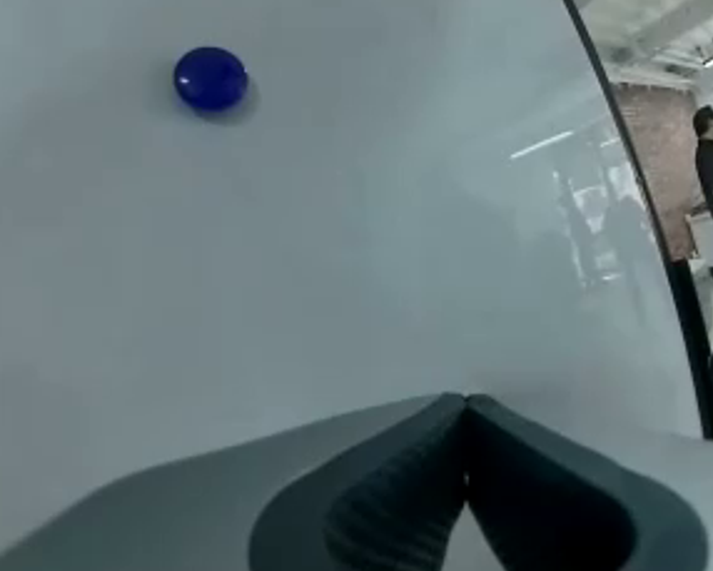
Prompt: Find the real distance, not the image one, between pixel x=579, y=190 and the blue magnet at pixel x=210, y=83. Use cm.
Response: 25.4

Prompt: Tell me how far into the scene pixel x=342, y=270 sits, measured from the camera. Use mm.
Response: 171

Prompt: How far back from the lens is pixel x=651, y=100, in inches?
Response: 150.2

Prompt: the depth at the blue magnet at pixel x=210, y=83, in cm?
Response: 15.2

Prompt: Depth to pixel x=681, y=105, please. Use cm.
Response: 409.9

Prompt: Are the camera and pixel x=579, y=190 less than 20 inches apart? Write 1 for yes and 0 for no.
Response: 1

